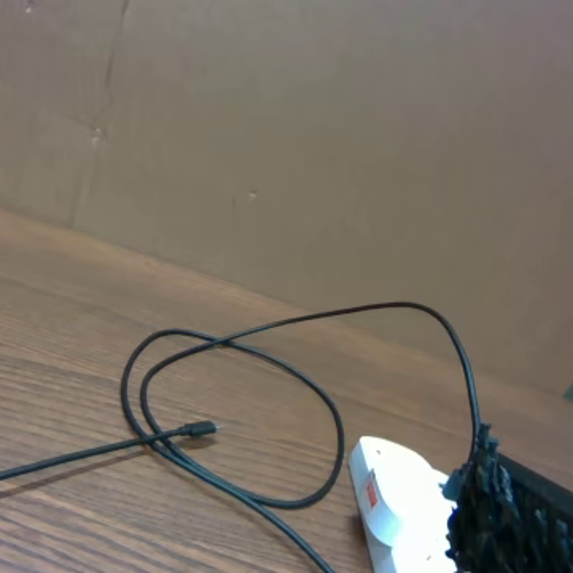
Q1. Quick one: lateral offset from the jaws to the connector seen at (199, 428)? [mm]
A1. Left: 13 mm.

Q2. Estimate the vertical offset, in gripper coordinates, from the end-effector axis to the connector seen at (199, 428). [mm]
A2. Down: 177 mm.

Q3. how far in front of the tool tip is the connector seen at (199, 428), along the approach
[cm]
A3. 22.2 cm.

